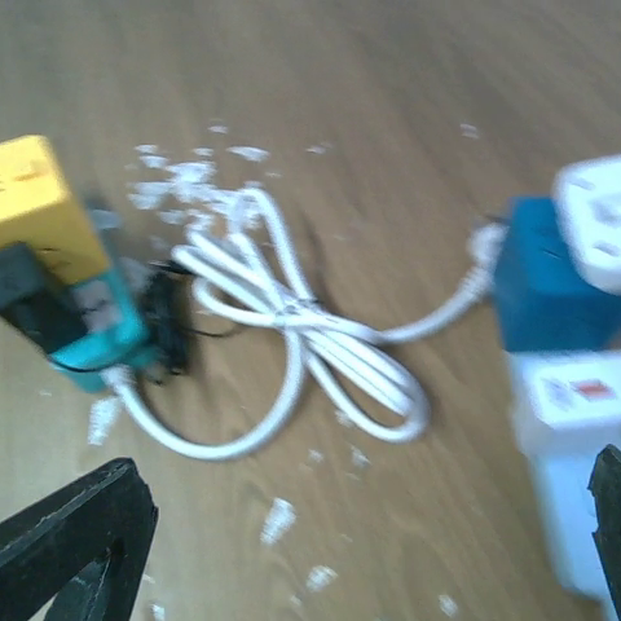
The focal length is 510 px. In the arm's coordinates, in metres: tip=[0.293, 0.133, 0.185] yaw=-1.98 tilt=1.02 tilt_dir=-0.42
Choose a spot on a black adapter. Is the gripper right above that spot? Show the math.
Black adapter: pixel (21, 290)
Spot straight below the gripper: (366, 572)
Offset right in the picture: about -0.162 m
Offset up in the picture: about 0.110 m
Picture right, in the arm's axes = (cos(yaw), sin(yaw)) = (cos(-1.98), sin(-1.98)) = (-0.398, -0.917)
Picture up, in the arm's axes = (-sin(yaw), cos(yaw)) = (0.917, -0.398)
Move = offset right * picture right + offset up * picture up = -0.162 * (-0.398, -0.917) + 0.110 * (0.917, -0.398) = (0.165, 0.105) m
Goal = tip + move = (0.293, 0.133) + (0.165, 0.105) = (0.458, 0.238) m
Distance to move = sqrt(0.165^2 + 0.105^2) = 0.196 m
Lined up (within 0.02 m)? 0.196 >= 0.02, so no
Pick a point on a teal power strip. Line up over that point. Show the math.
Teal power strip: pixel (115, 339)
Spot straight below the gripper: (366, 572)
Offset right in the picture: about -0.138 m
Offset up in the picture: about 0.111 m
Picture right, in the arm's axes = (cos(yaw), sin(yaw)) = (cos(-1.98), sin(-1.98)) = (-0.398, -0.917)
Picture up, in the arm's axes = (-sin(yaw), cos(yaw)) = (0.917, -0.398)
Move = offset right * picture right + offset up * picture up = -0.138 * (-0.398, -0.917) + 0.111 * (0.917, -0.398) = (0.157, 0.082) m
Goal = tip + move = (0.293, 0.133) + (0.157, 0.082) = (0.450, 0.215) m
Distance to move = sqrt(0.157^2 + 0.082^2) = 0.177 m
Already lined up (within 0.02 m)? 0.177 >= 0.02, so no
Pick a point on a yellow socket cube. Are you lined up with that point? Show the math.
Yellow socket cube: pixel (12, 193)
Spot straight below the gripper: (366, 572)
Offset right in the picture: about -0.177 m
Offset up in the picture: about 0.160 m
Picture right, in the arm's axes = (cos(yaw), sin(yaw)) = (cos(-1.98), sin(-1.98)) = (-0.398, -0.917)
Picture up, in the arm's axes = (-sin(yaw), cos(yaw)) = (0.917, -0.398)
Move = offset right * picture right + offset up * picture up = -0.177 * (-0.398, -0.917) + 0.160 * (0.917, -0.398) = (0.217, 0.099) m
Goal = tip + move = (0.293, 0.133) + (0.217, 0.099) = (0.510, 0.232) m
Distance to move = sqrt(0.217^2 + 0.099^2) = 0.239 m
Lined up (within 0.02 m)? 0.239 >= 0.02, so no
